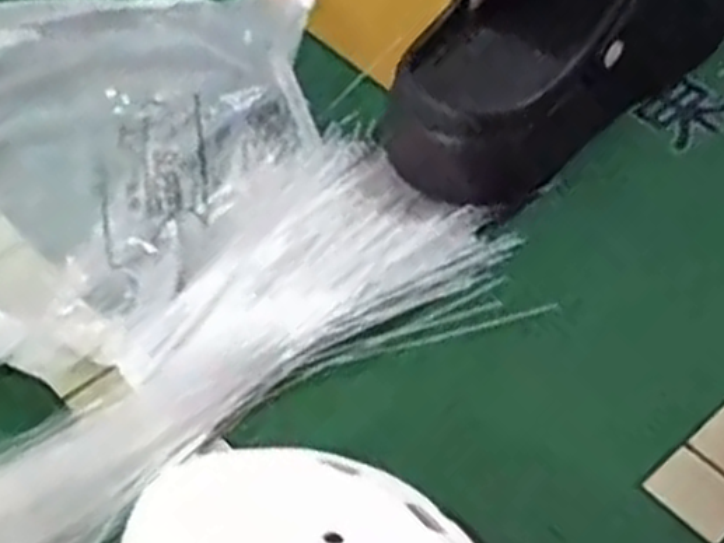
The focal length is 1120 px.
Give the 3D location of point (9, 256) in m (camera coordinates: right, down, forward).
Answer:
(-0.171, -0.007, 0.567)

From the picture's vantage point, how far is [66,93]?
0.620 meters

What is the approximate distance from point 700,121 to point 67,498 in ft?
1.240

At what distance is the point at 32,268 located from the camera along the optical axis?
562mm

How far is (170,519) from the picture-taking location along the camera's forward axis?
0.389 metres

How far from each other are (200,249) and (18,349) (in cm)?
9.2

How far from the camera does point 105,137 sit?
1.959 ft

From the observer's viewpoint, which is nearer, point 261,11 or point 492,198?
point 492,198

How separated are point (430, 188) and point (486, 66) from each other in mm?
66

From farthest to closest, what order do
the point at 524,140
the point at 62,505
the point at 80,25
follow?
the point at 80,25
the point at 524,140
the point at 62,505

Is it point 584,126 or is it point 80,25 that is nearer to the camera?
point 584,126

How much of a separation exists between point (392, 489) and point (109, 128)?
285 mm

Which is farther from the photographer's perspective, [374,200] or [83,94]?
[83,94]

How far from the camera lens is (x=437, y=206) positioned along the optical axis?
0.556 m

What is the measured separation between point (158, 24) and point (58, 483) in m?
0.295

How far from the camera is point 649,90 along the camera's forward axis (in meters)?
0.623

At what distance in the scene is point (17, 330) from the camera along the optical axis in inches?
20.59

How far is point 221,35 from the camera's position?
0.645 meters

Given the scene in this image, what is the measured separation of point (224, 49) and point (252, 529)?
33.1 cm

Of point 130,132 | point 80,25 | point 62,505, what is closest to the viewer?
point 62,505

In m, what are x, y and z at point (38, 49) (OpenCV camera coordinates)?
(-0.176, -0.122, 0.639)

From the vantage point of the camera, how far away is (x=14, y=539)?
1.483 ft

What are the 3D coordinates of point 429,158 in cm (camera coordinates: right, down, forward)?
(3.3, -5.5, 54.9)
